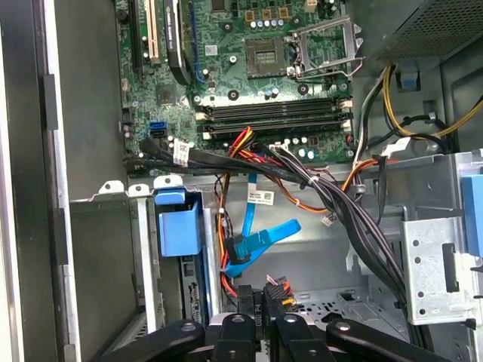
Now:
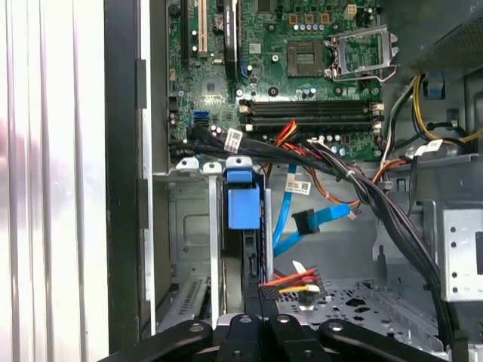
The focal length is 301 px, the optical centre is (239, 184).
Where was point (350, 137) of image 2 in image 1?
[318, 138]
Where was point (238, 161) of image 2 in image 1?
[167, 180]
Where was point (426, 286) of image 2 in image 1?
[396, 304]
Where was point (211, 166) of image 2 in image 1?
[138, 188]
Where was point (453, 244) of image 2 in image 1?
[417, 260]
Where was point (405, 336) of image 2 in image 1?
hidden
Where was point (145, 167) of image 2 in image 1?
[60, 195]
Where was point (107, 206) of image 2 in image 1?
[17, 242]
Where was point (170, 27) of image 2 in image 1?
[121, 34]
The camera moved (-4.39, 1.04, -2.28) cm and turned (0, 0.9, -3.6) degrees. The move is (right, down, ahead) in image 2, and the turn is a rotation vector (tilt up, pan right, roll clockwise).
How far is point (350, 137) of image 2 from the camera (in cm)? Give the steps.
In image 1: (318, 138)
Lens distortion: small
With the camera's turn undone = (318, 138) rotated by (0, -0.9, 3.6) degrees = (316, 143)
Parallax in x = 316 - 350 = -34 px
Pixels from centre = 316 - 239 = 77 px
Depth = (focal length * move right - pixels from centre * move ahead) / parallax = (301 * (-4.39) - 77 * (-2.28)) / (-34) = (-1321.39 - (-175.56)) / (-34) = -1145.83 / (-34) = 33.7 cm
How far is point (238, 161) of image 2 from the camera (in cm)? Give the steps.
In image 1: (167, 180)
Lens distortion: small
With the camera's turn undone = (167, 180) rotated by (0, -0.9, 3.6) degrees = (162, 175)
Parallax in x = 162 - 238 = -76 px
Pixels from centre = 162 - 239 = -77 px
Depth = (focal length * move right - pixels from centre * move ahead) / parallax = (301 * (-4.39) - (-77) * (-2.28)) / (-76) = (-1321.39 - 175.56) / (-76) = -1496.95 / (-76) = 19.7 cm
